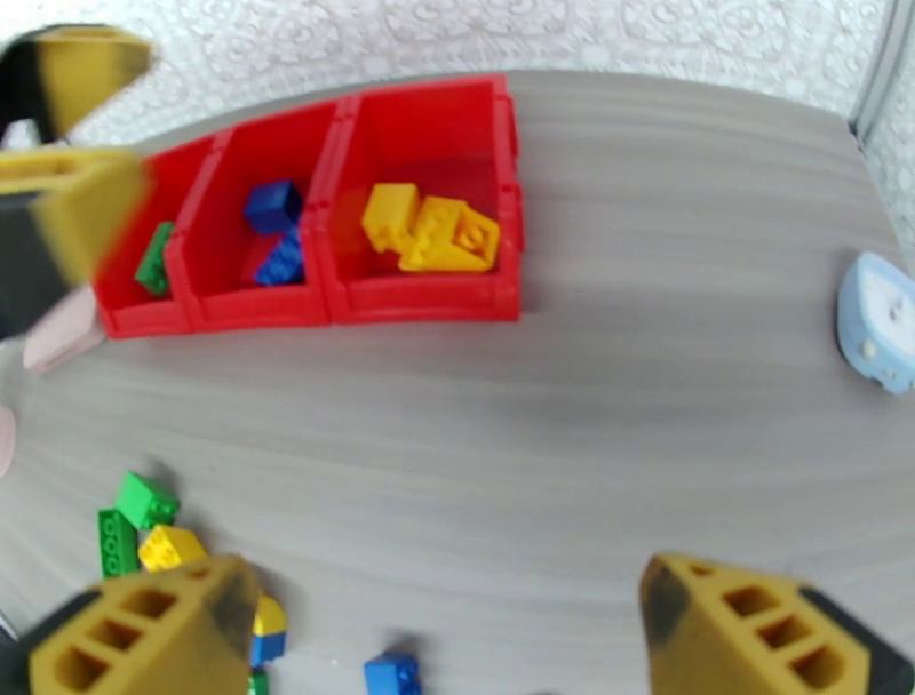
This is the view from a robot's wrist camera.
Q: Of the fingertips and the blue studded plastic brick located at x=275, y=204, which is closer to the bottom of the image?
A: The fingertips
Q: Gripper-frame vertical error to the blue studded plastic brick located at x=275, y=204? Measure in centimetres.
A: 2.7 cm up
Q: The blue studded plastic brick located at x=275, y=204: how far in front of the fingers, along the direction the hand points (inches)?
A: Approx. 12.2 in
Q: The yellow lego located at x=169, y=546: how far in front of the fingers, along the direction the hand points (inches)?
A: Approx. 4.2 in
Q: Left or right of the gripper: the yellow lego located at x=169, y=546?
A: Left
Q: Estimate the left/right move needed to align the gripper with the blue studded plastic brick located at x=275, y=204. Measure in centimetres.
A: 14.6 cm left
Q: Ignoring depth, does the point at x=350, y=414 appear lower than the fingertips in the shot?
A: No
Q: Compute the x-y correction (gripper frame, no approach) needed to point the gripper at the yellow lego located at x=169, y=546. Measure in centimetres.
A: 19.0 cm left and 14.6 cm down
